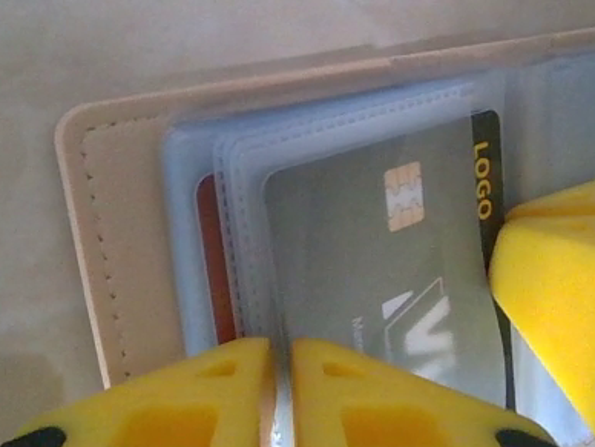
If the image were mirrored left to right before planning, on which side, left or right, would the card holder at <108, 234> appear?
right
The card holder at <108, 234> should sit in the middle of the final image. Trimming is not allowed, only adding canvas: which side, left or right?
left
